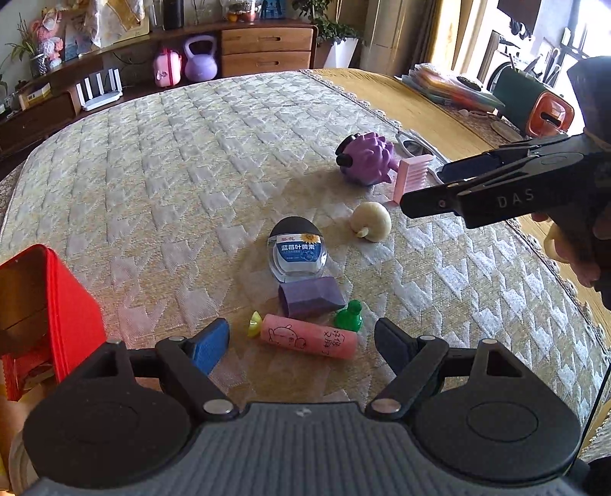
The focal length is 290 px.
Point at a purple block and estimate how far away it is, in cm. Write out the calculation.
Location: (311, 295)
Opposite edges: (308, 279), (315, 317)
Size in the image = √((315 - 308)² + (317 - 279)²) = 39 px
Physical size ≈ 2.3 cm
Distance from the camera = focal length × physical size / size in the image = 290 × 2.3 / 39 = 17.1 cm
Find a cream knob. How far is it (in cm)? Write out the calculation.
Location: (370, 221)
Opposite edges: (351, 214), (391, 228)
Size in the image = √((391 - 351)² + (228 - 214)²) = 42 px
Physical size ≈ 3.1 cm
Distance from the camera = focal length × physical size / size in the image = 290 × 3.1 / 42 = 21.4 cm
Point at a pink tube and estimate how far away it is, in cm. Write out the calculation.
Location: (309, 339)
Opposite edges: (249, 325), (356, 348)
Size in the image = √((356 - 249)² + (348 - 325)²) = 109 px
Physical size ≈ 5.9 cm
Distance from the camera = focal length × physical size / size in the image = 290 × 5.9 / 109 = 15.7 cm
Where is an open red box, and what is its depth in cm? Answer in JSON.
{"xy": [65, 305], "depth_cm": 10.4}
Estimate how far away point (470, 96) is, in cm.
46.2
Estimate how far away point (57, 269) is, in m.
0.108
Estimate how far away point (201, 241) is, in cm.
20.1
